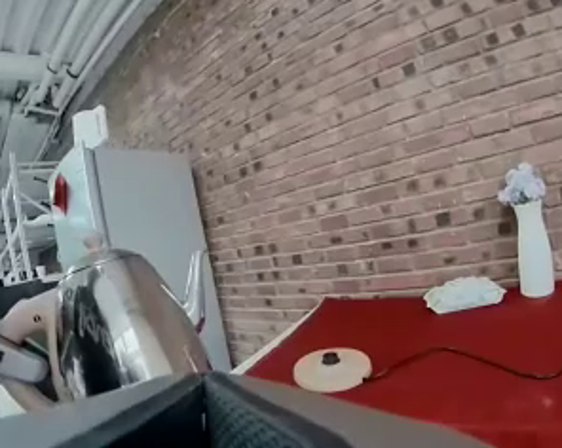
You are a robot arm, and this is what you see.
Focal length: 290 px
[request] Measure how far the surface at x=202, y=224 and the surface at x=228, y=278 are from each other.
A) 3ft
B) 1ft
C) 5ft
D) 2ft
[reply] B)
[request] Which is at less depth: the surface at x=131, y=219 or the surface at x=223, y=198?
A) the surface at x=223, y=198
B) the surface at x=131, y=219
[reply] B)
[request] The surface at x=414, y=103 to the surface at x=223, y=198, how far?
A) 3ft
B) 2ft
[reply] A)
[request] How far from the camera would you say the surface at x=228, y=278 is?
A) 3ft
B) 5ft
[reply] B)
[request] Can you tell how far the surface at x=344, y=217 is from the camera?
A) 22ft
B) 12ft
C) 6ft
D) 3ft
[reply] D)
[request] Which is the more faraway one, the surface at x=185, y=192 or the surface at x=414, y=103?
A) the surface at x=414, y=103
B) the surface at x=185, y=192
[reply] B)
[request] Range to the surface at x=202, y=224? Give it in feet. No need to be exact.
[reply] 5ft.
